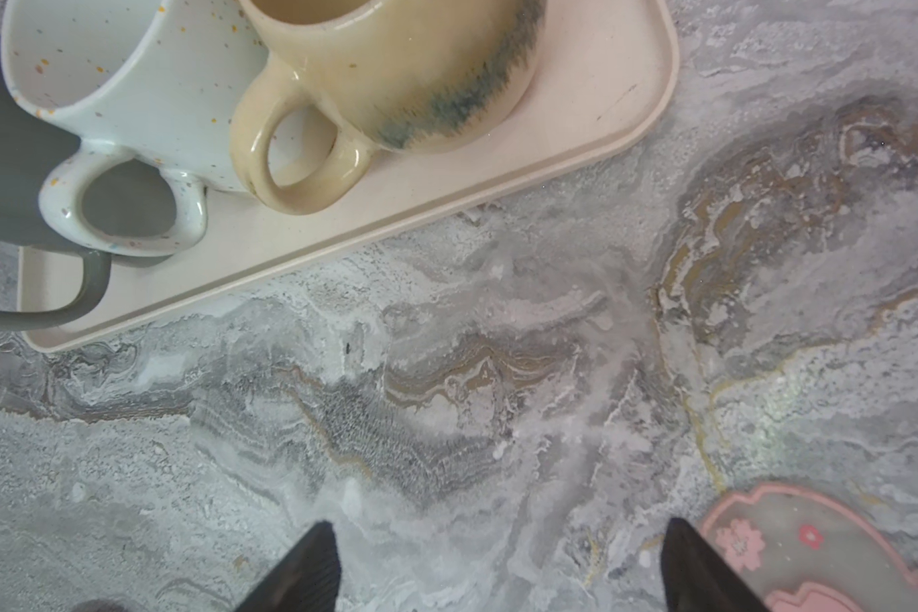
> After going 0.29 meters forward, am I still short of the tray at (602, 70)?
nope
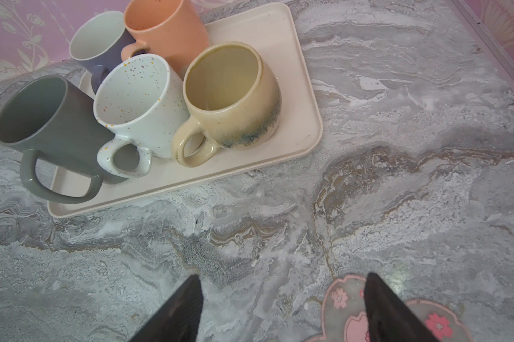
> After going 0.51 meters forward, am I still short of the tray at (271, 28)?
nope
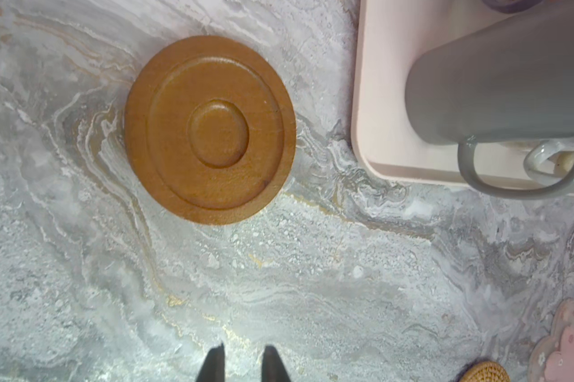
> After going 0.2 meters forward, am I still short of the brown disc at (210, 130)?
nope
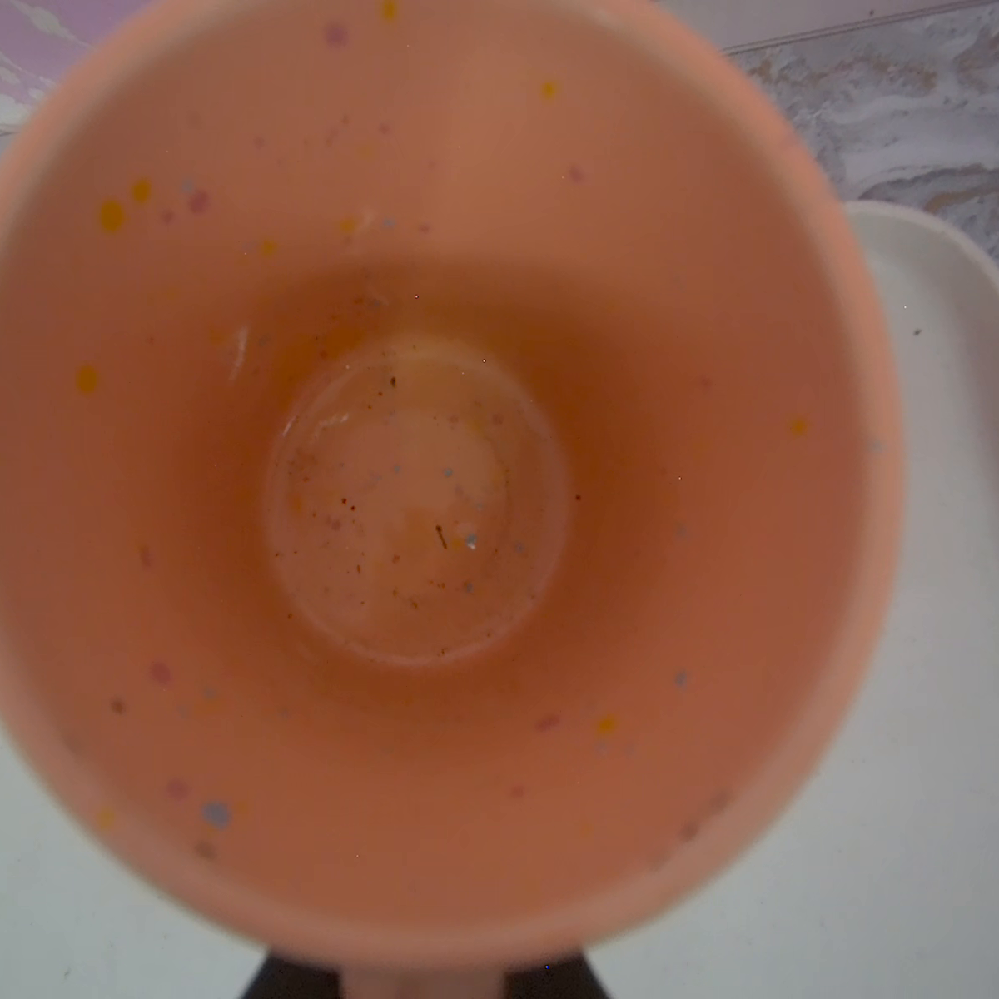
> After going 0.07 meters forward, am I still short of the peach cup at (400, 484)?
nope
